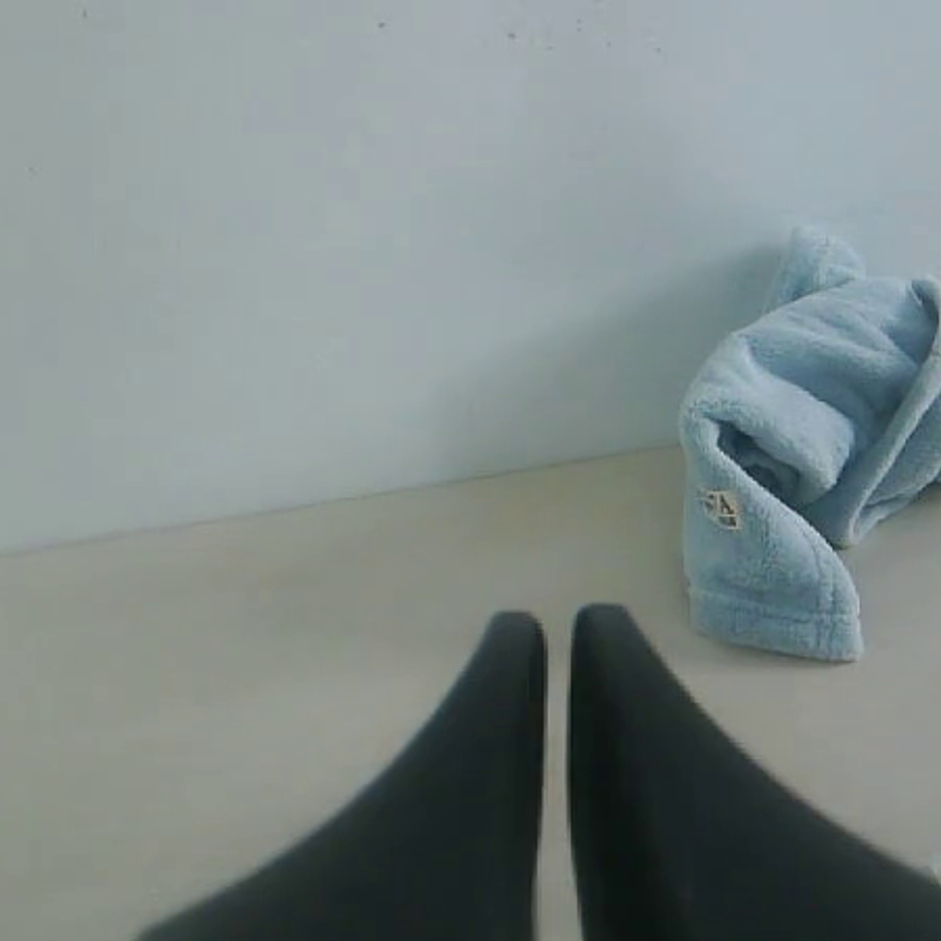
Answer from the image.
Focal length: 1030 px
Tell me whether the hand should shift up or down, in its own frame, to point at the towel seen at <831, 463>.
In the gripper frame, pointing straight at the towel seen at <831, 463> requires the gripper to move down.
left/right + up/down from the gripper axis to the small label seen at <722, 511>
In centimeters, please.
The gripper should go 7.7 centimeters right and 12.5 centimeters down.
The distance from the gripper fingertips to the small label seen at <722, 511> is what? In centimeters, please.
Estimated at 37.9 centimeters.
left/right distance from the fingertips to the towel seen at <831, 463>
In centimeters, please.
Should be 13.5 centimeters right.
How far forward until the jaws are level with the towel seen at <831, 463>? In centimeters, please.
Approx. 37.9 centimeters.
